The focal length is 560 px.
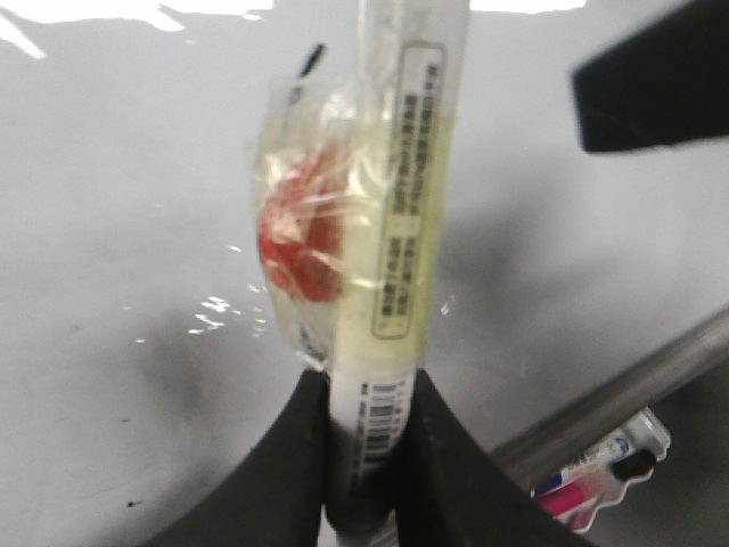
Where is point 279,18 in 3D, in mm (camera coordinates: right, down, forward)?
(-26, -71, 174)

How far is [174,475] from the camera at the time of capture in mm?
147

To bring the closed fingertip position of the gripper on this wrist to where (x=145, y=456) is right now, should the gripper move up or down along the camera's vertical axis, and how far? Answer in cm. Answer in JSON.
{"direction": "down", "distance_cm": 1.9}

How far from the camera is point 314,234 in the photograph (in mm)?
92

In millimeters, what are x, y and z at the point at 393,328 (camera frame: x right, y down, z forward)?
(5, 13, 92)

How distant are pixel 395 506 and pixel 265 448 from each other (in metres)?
0.03

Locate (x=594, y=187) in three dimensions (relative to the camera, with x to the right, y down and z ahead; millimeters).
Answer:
(108, -30, 268)

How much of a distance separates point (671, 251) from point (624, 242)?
0.150ft

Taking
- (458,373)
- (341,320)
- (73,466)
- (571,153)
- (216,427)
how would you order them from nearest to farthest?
(341,320) → (73,466) → (216,427) → (458,373) → (571,153)

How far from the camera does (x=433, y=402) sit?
9.8cm

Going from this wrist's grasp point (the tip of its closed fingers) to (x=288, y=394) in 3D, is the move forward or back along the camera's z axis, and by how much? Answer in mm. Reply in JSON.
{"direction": "forward", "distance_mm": 52}

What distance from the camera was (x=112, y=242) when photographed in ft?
0.46

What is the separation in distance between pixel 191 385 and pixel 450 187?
117 millimetres

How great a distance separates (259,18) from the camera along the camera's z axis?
0.17 m

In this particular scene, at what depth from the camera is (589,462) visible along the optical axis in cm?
44.1

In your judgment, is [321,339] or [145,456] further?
[145,456]

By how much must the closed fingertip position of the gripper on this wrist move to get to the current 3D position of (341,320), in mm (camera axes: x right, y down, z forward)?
(-4, -21, -23)

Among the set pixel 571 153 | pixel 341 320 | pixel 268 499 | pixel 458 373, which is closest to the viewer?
pixel 268 499

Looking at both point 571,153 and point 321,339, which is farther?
point 571,153

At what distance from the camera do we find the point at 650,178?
0.30 metres

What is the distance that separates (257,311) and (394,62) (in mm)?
103

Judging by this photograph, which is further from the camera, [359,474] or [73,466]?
[73,466]

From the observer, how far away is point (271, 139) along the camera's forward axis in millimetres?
99

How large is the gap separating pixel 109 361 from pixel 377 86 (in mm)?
101

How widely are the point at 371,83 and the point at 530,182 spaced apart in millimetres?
174

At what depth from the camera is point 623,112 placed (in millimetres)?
137

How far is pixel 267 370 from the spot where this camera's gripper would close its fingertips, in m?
0.06
